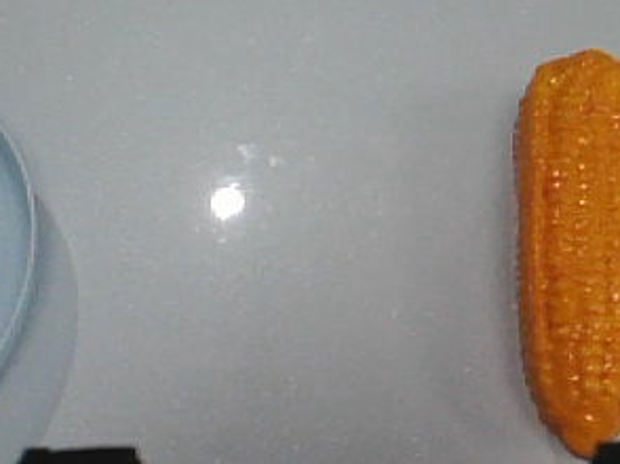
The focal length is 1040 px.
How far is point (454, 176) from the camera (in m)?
0.380
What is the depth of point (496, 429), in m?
0.334
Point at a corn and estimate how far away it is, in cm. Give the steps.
Position in the image: (585, 125)
Opposite edges: (576, 452), (587, 51)
Apparent size = √((587 − 576)² + (452 − 51)²) = 401 px
Physical size ≈ 13.2 cm
Depth = focal length × physical size ÷ apparent size = 1040 × 13.2 ÷ 401 = 34.2 cm
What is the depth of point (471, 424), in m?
0.336
